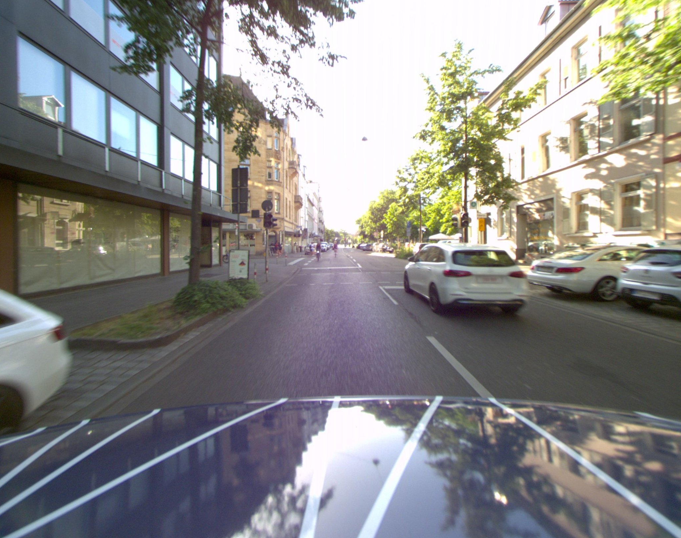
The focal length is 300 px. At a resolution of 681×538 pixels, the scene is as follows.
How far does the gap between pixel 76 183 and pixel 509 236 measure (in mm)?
24261

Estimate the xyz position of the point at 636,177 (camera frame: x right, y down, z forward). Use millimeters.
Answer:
(12464, -3897, 12582)

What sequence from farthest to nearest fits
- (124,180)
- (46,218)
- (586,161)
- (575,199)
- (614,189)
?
(575,199) > (586,161) > (614,189) > (124,180) > (46,218)

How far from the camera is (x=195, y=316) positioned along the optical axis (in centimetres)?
613

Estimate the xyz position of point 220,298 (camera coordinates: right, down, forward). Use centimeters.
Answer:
(-268, 64, 673)

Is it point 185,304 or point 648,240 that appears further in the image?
point 648,240

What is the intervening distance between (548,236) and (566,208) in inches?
131

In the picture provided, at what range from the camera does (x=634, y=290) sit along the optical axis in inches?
253

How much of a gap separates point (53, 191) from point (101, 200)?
5.14 ft

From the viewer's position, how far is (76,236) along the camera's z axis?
833cm

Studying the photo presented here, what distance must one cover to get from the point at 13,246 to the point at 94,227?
7.76 ft

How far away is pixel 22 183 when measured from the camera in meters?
6.18

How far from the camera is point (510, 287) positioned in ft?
16.8

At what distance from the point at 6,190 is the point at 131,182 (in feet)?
13.1

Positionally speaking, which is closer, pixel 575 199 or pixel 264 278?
pixel 264 278

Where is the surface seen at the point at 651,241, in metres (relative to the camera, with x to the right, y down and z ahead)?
(12.51, -1.14, 12.22)

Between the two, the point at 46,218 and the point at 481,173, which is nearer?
the point at 46,218

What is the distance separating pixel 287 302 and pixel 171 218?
773cm

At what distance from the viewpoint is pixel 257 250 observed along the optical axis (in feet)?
116

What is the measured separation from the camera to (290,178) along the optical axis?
42.0 metres

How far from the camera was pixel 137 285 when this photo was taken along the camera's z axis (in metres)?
10.6

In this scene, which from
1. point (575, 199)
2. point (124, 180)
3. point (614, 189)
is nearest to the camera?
point (124, 180)

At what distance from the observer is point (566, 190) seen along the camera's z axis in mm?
16499
